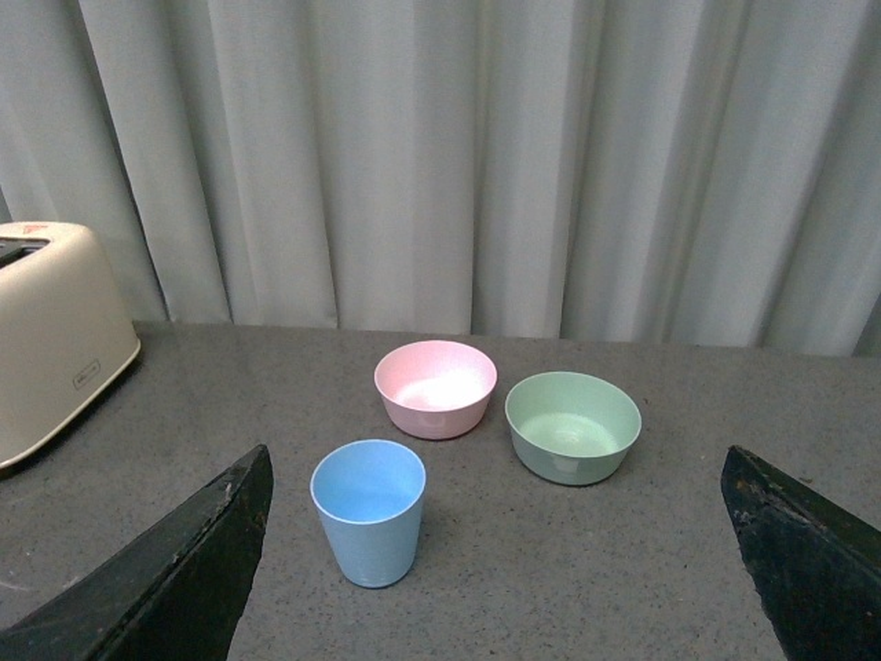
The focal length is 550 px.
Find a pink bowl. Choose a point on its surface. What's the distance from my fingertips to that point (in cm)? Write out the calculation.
Where the fingertips would meet: at (484, 460), depth ≈ 10.0 cm
Pink bowl: at (435, 384), depth ≈ 58.6 cm
Forward = object depth - fingertip depth = 58.6 - 10.0 = 48.6 cm
Right of the fingertips ≈ -1.4 cm
Down from the fingertips ≈ 2.9 cm
Straight-line distance = √(forward² + right² + down²) = √(48.6² + (-1.4)² + 2.9²) = 48.7 cm
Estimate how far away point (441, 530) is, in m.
0.428
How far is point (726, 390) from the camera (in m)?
0.591
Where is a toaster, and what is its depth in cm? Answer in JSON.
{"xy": [69, 340], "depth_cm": 52.0}
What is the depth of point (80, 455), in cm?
50.4
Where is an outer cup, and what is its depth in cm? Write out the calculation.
Position in the image: (368, 485)
Opposite edges: (367, 439), (367, 587)
Size in the image = 587 - 439 = 148 px
Physical size ≈ 10.1 cm
Distance = focal length × physical size / size in the image = 550 × 10.1 / 148 = 37.5 cm
